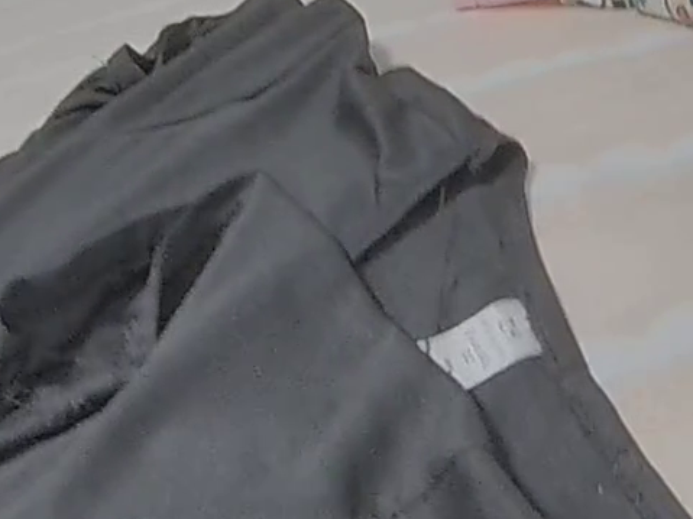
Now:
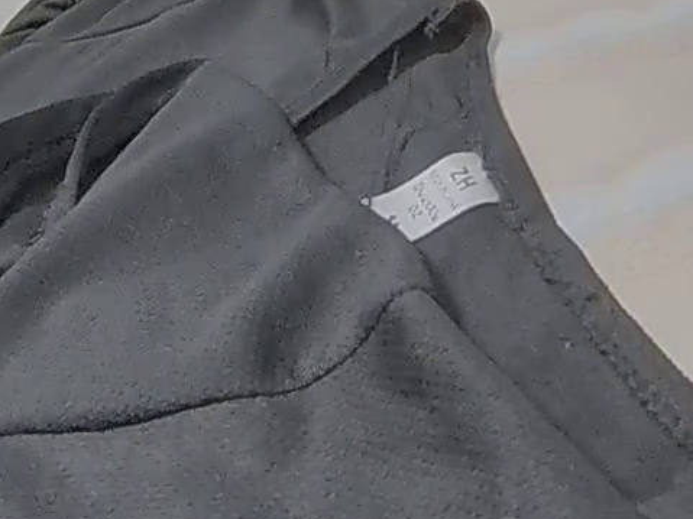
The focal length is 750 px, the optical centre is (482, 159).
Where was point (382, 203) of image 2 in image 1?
[438, 346]
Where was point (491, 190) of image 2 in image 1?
[534, 341]
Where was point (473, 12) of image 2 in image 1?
[511, 150]
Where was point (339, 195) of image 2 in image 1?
[399, 336]
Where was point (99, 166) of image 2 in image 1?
[177, 292]
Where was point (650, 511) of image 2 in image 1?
out of view
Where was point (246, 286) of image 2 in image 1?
[328, 430]
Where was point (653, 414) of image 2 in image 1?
out of view
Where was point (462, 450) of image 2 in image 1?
out of view
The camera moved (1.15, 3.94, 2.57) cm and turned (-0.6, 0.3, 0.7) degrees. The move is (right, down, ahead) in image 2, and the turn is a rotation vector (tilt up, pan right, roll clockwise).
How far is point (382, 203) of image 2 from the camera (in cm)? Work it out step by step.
Same point in image 1: (438, 346)
Lens distortion: small
With the camera's turn undone = (438, 346) rotated by (0.6, -0.3, -0.7) degrees = (436, 338)
Parallax in y = 338 - 203 = 135 px
Pixels from centre = 338 - 159 = 179 px
Depth = (focal length × move down - pixels from centre × move ahead) / parallax = (750 × 3.94 - 179 × 2.57) / 135 = (2955 - 460.03) / 135 = 2494.97 / 135 = 18.5 cm
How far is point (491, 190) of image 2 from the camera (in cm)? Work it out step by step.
Same point in image 1: (534, 341)
Lens distortion: small
With the camera's turn undone = (534, 341) rotated by (0.6, -0.3, -0.7) degrees = (532, 332)
Parallax in y = 332 - 190 = 142 px
Pixels from centre = 332 - 159 = 173 px
Depth = (focal length × move down - pixels from centre × move ahead) / parallax = (750 × 3.94 - 173 × 2.57) / 142 = (2955 - 444.61) / 142 = 2510.39 / 142 = 17.7 cm
